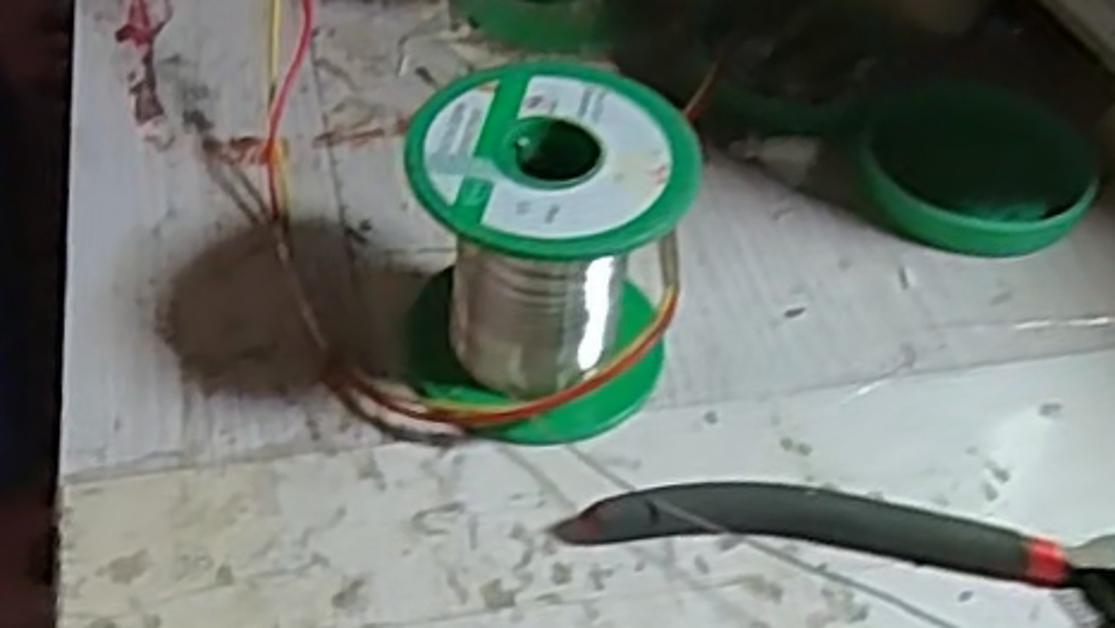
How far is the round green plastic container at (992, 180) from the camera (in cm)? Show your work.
Edge pixels: (857, 169), (1099, 169)
Real size ≈ 7.2 cm
Apparent size = 1099 - 857 = 242 px
Focal length ≈ 1350 px
Distance = focal length * real size / apparent size = 1350 * 7.2 / 242 = 40.2 cm
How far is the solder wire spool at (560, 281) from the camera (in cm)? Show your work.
Edge pixels: (552, 59), (552, 443)
Real size ≈ 9.8 cm
Apparent size = 443 - 59 = 384 px
Distance = focal length * real size / apparent size = 1350 * 9.8 / 384 = 34.5 cm
